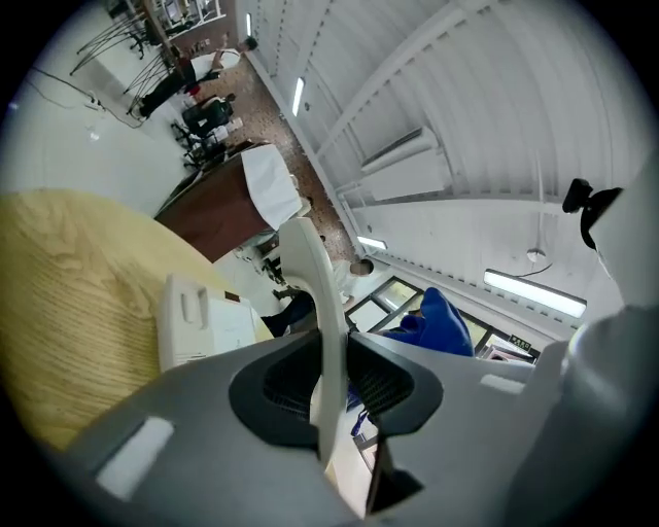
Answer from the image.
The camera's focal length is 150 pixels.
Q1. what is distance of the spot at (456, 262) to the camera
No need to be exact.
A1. 2.2 m.

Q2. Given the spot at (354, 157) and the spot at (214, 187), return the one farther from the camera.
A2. The spot at (354, 157).

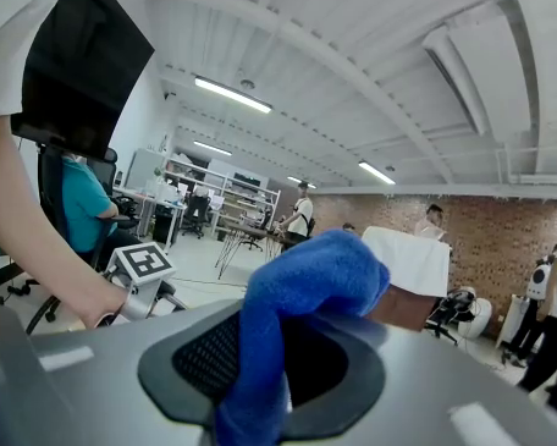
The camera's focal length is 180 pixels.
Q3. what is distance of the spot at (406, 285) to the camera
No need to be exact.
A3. 0.7 m.

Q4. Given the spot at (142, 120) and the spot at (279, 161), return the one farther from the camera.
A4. The spot at (279, 161).

